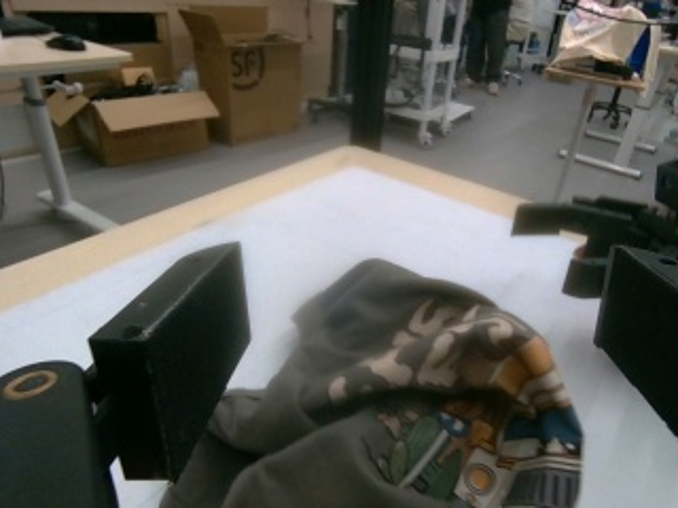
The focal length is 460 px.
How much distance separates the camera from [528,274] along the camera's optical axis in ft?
1.428

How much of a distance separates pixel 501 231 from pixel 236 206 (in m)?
0.309

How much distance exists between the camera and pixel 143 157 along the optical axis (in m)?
2.276

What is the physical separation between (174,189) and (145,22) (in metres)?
1.048

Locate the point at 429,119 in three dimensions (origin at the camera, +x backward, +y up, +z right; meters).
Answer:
(-2.741, 0.812, 0.546)

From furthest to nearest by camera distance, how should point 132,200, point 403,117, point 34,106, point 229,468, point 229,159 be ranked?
1. point 403,117
2. point 229,159
3. point 132,200
4. point 34,106
5. point 229,468

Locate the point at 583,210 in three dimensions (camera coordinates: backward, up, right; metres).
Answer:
(-0.316, 0.031, 0.176)

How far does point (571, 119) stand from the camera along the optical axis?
3631 mm

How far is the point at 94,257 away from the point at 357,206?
0.892ft

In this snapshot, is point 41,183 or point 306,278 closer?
point 306,278

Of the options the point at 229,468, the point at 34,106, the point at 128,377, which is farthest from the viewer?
the point at 34,106

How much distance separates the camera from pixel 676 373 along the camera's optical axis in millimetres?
73

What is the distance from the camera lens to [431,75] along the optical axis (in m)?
2.637

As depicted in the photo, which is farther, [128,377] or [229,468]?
[229,468]

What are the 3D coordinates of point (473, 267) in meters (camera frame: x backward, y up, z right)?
(-0.439, -0.013, 0.131)

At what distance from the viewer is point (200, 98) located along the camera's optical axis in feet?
7.624

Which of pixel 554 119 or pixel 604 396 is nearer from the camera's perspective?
pixel 604 396

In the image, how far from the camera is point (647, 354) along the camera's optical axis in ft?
0.265

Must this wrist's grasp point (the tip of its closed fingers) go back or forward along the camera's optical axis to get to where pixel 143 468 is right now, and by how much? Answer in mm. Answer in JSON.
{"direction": "back", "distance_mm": 40}

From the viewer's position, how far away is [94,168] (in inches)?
86.29

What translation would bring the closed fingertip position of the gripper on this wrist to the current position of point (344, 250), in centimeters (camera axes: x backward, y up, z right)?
(-33.9, 1.1, -1.3)

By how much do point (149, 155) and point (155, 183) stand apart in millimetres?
271

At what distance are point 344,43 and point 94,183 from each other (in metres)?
1.984

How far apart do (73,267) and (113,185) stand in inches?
70.51

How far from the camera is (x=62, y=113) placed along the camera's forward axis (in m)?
2.078

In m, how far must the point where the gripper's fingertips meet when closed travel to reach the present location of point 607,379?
0.284

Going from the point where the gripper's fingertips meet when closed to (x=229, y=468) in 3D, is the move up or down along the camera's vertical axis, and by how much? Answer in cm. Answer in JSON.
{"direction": "down", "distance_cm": 10.1}
